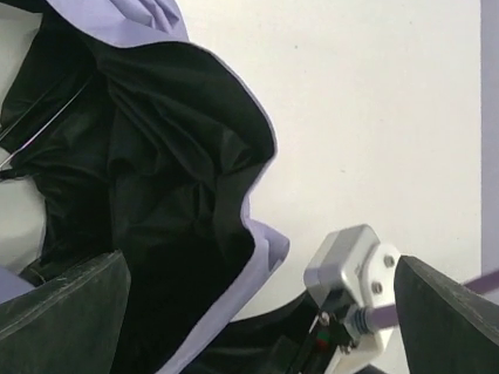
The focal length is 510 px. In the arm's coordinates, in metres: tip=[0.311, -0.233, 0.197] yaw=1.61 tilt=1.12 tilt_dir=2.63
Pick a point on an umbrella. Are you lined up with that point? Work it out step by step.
Umbrella: at (135, 130)
Where the gripper would land if lowered straight down: (23, 233)
Error right in the picture ≈ 0.023 m
Error up in the picture ≈ 0.051 m
Picture right, in the arm's axes = (cos(yaw), sin(yaw)) = (cos(1.61), sin(1.61)) = (-0.039, 0.999)
Picture up, in the arm's axes = (-sin(yaw), cos(yaw)) = (-0.999, -0.039)
Move = error right * picture right + error up * picture up = 0.023 * (-0.039, 0.999) + 0.051 * (-0.999, -0.039) = (-0.052, 0.021) m
New position = tip + move = (0.311, -0.233) + (-0.052, 0.021) = (0.259, -0.212) m
Distance to move = sqrt((-0.052)^2 + 0.021^2) = 0.056 m
Lined up (within 0.02 m)? 0.056 >= 0.02, so no
